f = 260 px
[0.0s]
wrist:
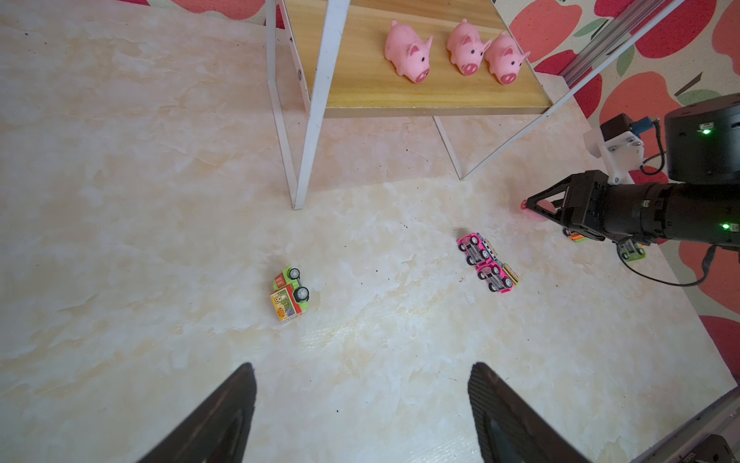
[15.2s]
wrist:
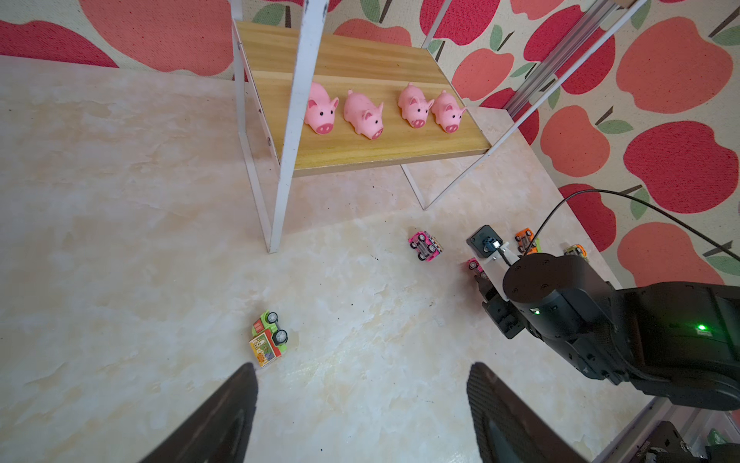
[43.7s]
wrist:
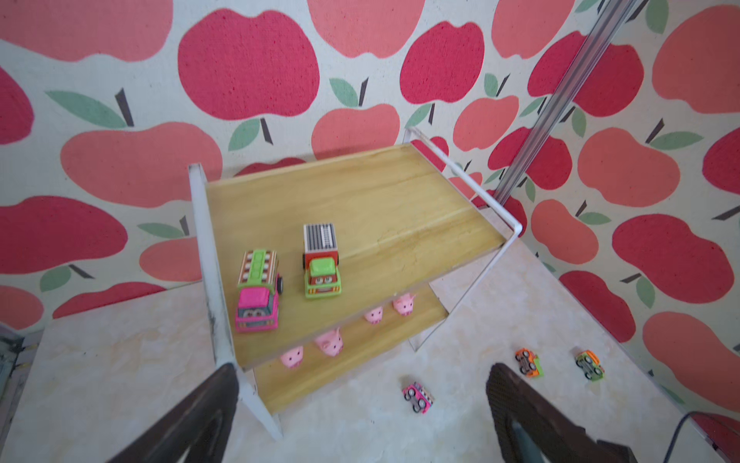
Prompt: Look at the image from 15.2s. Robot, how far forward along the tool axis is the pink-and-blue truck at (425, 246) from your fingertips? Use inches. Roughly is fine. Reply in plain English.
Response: 12 in along the approach axis.

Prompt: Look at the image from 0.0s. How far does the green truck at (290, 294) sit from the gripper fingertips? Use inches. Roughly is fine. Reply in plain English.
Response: My estimate: 8 in.

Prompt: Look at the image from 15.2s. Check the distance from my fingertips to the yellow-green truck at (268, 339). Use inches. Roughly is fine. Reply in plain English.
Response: Roughly 9 in.

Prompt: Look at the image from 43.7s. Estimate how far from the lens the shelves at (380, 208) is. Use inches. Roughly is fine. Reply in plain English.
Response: Around 12 in.

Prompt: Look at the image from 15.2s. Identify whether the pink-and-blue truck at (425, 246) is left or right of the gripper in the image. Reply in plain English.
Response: Right, I think.

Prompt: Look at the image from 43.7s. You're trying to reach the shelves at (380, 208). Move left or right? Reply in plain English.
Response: It's right for the shelves at (380, 208).

